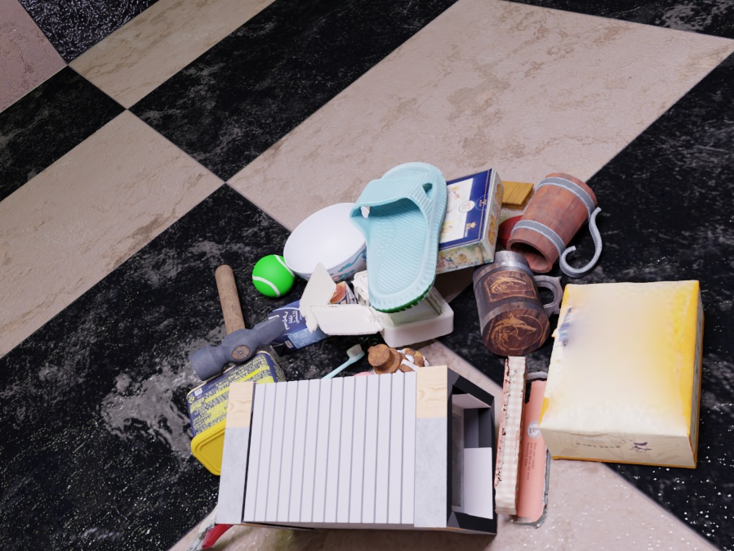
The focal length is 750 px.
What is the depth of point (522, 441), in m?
0.767
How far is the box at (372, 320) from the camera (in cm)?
97.9
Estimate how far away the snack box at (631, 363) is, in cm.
78.6
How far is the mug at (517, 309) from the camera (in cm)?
91.5
